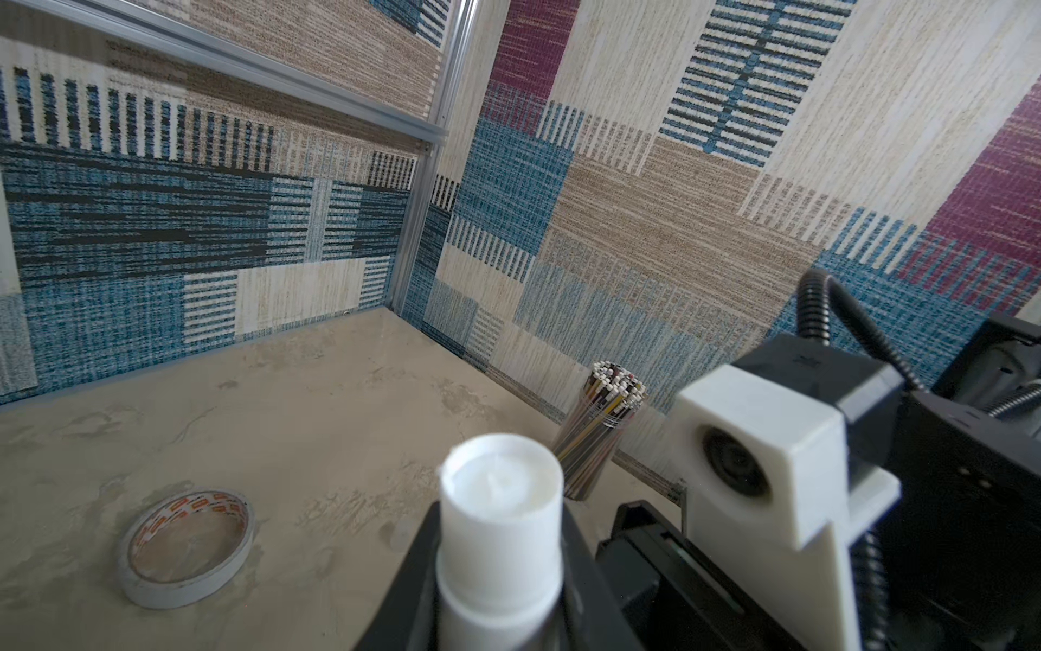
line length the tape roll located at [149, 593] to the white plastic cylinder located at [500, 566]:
39cm
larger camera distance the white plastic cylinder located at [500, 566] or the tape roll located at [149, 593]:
The tape roll
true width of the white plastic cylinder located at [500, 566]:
2cm
